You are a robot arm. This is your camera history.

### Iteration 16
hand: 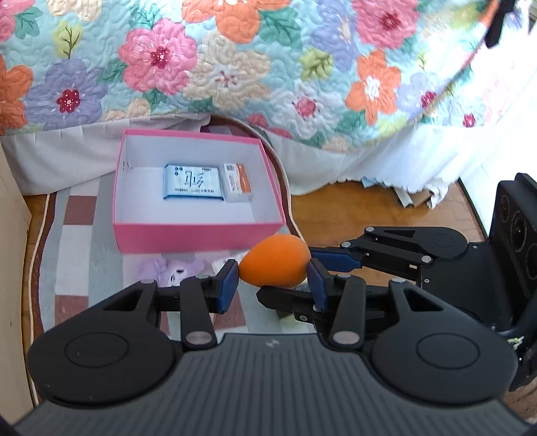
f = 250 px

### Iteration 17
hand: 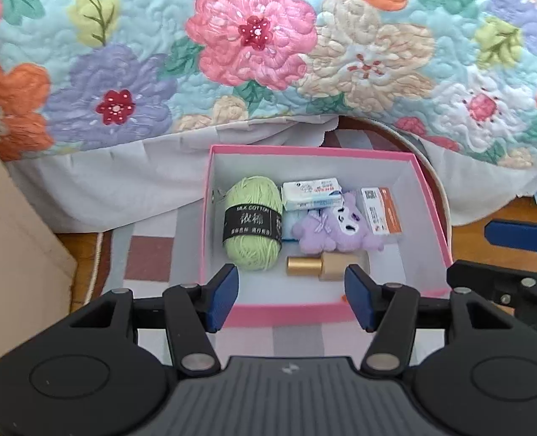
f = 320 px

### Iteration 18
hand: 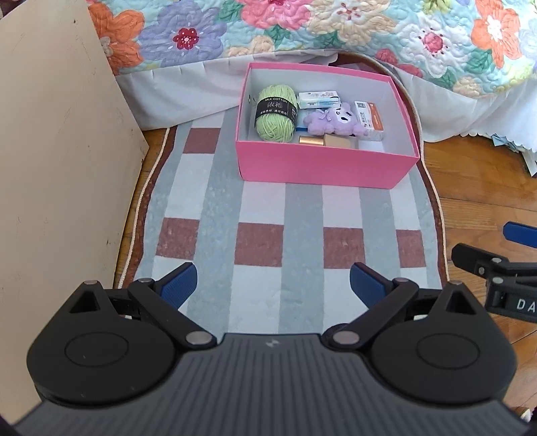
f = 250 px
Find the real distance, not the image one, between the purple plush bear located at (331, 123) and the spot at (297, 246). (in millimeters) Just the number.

205

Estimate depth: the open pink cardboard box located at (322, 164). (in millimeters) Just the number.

334

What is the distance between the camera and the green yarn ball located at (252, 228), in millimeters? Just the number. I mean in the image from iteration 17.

330

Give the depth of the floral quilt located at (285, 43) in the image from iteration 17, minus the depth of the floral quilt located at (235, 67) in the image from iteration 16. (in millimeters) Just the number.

-67

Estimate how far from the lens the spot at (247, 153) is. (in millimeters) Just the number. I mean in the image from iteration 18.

320

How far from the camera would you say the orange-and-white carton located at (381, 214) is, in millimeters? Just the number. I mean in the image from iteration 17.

391

